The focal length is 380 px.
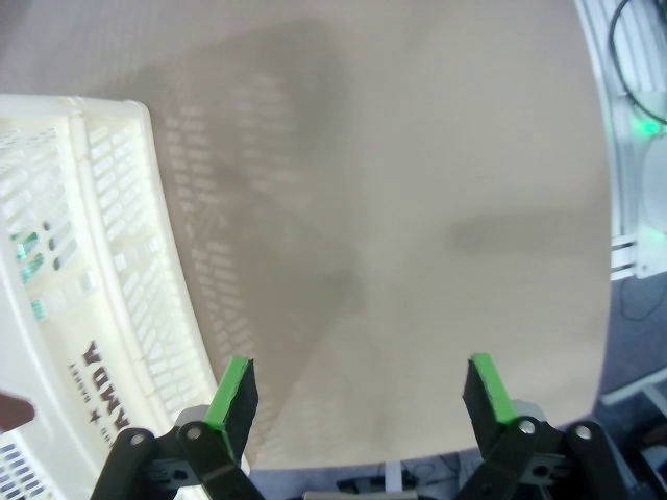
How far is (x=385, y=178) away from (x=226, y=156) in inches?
4.59

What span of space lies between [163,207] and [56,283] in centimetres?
12.6

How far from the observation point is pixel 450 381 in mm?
302

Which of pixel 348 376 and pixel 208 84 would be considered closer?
pixel 208 84

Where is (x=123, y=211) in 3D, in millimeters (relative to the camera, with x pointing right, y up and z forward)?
(-140, 30, 227)

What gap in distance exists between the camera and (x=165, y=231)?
275mm

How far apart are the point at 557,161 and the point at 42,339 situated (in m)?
0.34

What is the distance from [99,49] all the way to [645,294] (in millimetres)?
1730

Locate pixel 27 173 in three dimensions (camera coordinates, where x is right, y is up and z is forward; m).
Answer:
(-0.153, 0.042, 0.143)

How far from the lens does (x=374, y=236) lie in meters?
0.27

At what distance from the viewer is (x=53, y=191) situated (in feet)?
0.54

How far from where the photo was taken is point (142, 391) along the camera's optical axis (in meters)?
0.22

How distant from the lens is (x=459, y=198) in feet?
0.85

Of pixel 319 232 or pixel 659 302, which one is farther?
pixel 659 302

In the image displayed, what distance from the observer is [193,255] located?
0.29 metres

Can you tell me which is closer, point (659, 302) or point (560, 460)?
point (560, 460)

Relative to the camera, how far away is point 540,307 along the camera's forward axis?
0.28 meters

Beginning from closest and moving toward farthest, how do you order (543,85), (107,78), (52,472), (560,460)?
(560,460) < (52,472) < (543,85) < (107,78)

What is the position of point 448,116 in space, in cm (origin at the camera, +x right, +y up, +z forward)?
(8.1, 9.8, 24.4)

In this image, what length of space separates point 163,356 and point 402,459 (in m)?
0.24

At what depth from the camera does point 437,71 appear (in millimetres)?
235

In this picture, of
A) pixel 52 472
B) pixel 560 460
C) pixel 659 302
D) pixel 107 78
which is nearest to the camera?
pixel 560 460

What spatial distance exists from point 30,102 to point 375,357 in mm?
300
